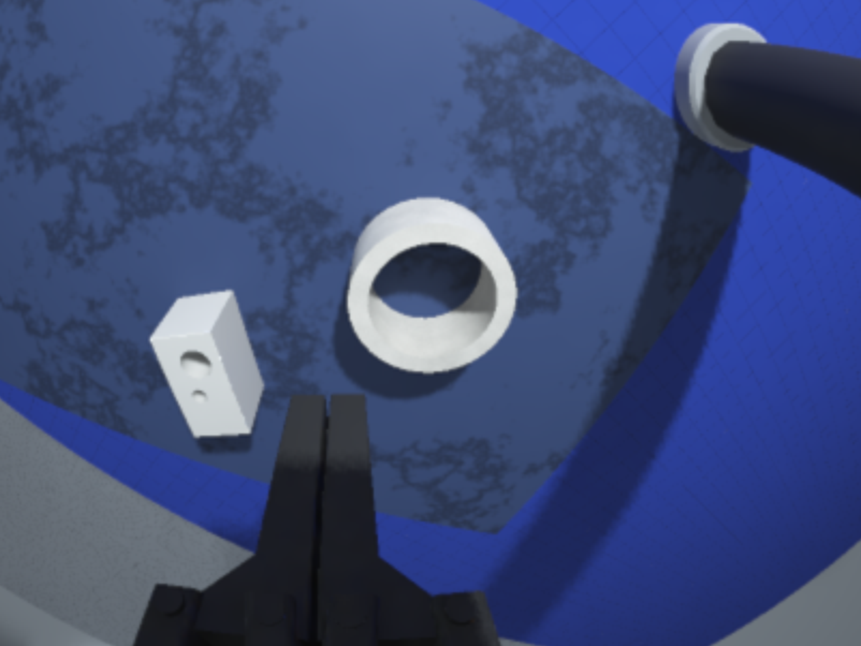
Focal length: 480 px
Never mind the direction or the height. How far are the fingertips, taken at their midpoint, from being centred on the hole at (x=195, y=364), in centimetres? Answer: 14.5
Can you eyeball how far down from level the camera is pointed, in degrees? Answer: 58
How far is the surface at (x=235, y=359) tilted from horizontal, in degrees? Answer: 90
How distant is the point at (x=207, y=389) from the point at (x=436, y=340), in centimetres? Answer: 15.5
